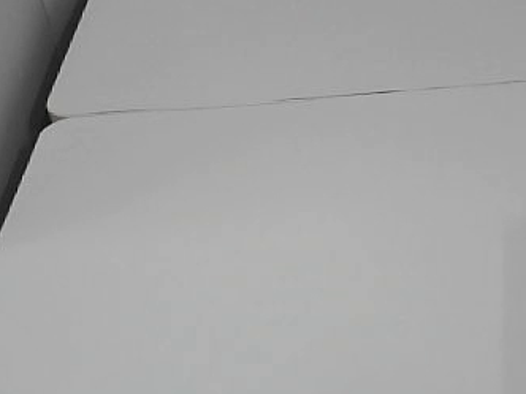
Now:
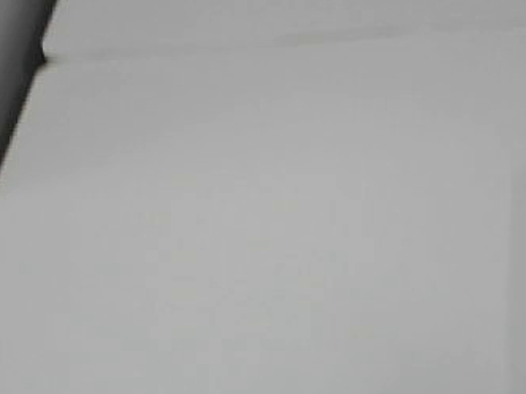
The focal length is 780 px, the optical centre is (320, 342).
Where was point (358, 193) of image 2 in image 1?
[352, 252]
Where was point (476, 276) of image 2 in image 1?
[469, 332]
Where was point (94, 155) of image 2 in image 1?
[91, 216]
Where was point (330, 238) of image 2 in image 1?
[323, 295]
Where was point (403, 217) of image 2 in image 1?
[396, 275]
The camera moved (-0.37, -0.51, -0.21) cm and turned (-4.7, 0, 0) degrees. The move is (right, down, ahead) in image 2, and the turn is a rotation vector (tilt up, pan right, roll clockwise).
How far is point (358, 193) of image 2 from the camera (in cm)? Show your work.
In image 1: (352, 252)
Lens distortion: small
Corrected for the turn = (352, 252) rotated by (4.7, 0, 0) degrees = (352, 186)
Shift in y = 186 − 193 = -7 px, too small to triangulate
Depth ≈ 53.4 cm
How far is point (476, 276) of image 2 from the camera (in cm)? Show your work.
In image 1: (469, 332)
Lens distortion: small
Corrected for the turn = (469, 332) rotated by (4.7, 0, 0) degrees = (470, 268)
Shift in y = 268 − 276 = -8 px, too small to triangulate
Depth ≈ 48.4 cm
